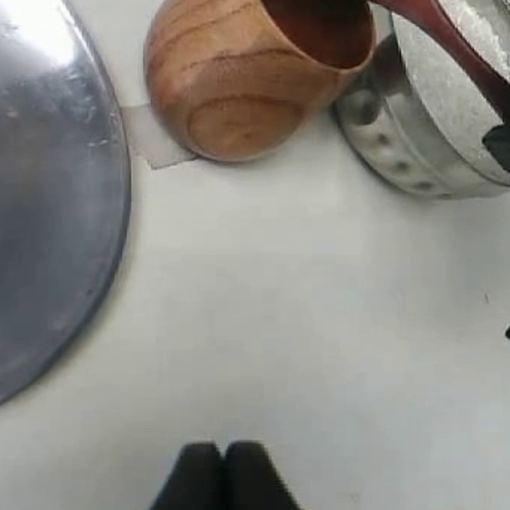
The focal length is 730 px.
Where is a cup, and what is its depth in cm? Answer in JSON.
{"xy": [248, 57], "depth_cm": 26.3}
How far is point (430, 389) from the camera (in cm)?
38.6
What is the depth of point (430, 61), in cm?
36.2
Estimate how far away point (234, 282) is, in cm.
31.7
